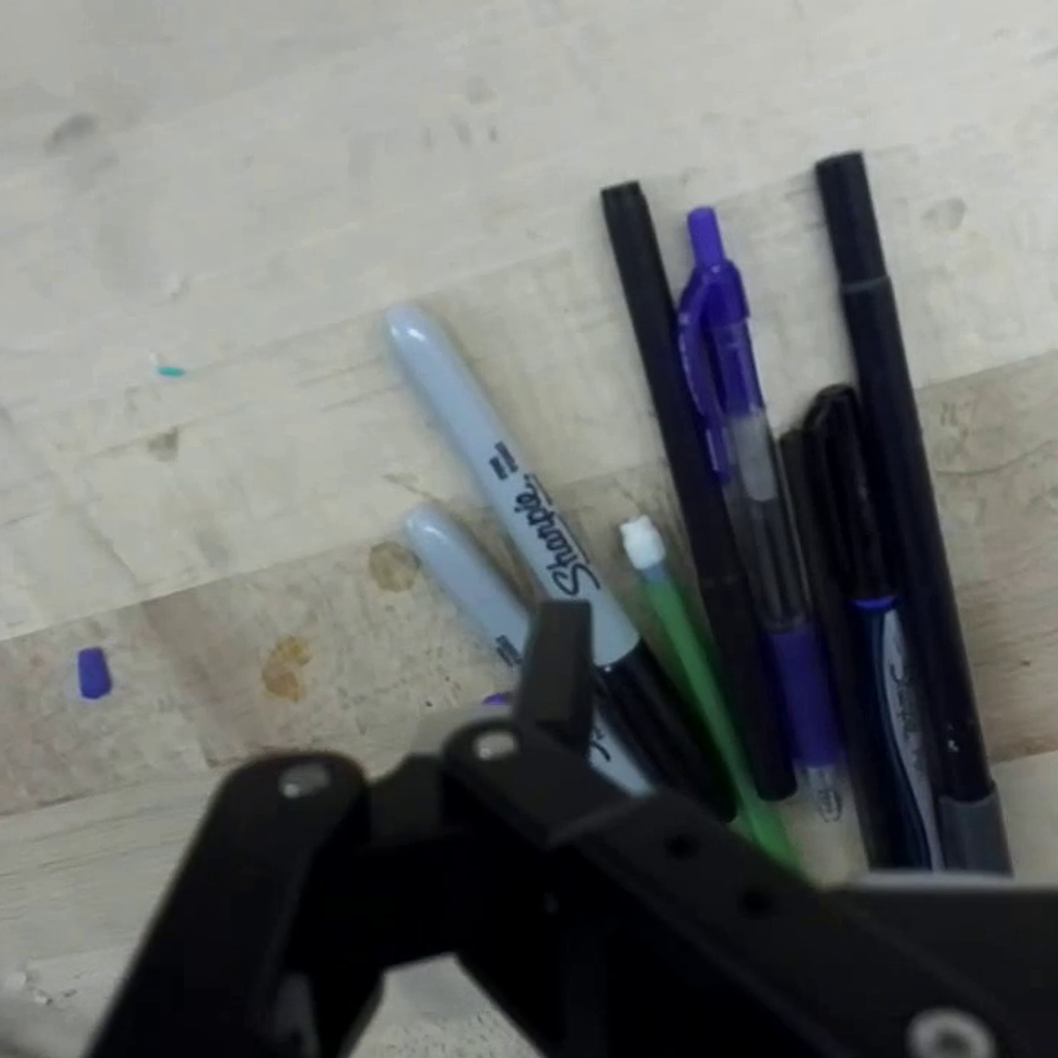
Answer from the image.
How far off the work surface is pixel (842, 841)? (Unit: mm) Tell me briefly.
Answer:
It's 0 mm up.
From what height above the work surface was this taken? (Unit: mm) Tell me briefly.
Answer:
It's 213 mm up.
